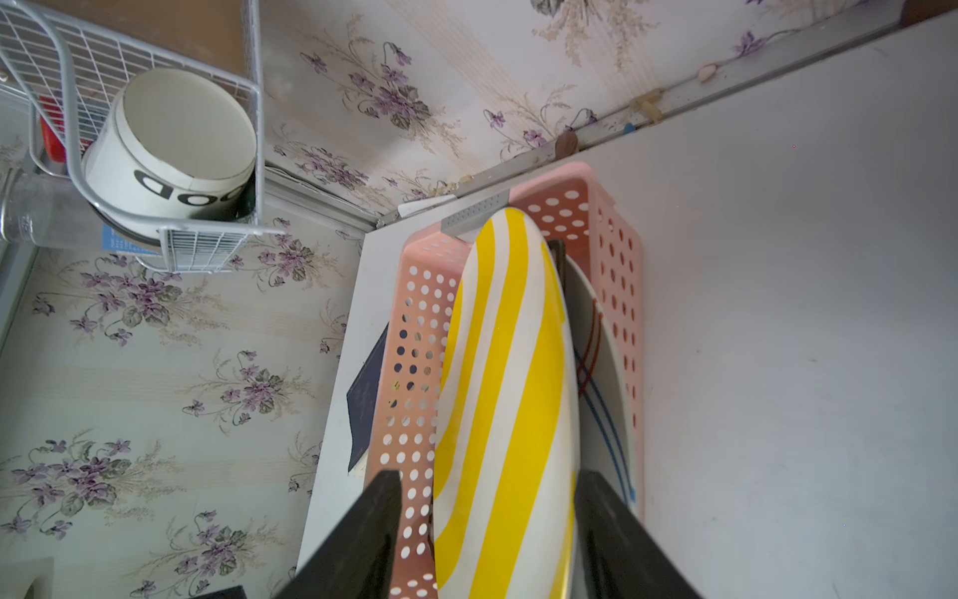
Is the white cup at pixel (171, 150) sitting left or right of the fingertips?
=> left
How far must the jaws travel forward to reach the level of the white cup at pixel (171, 150) (m)? Roughly is fine.
=> ~0.13 meters
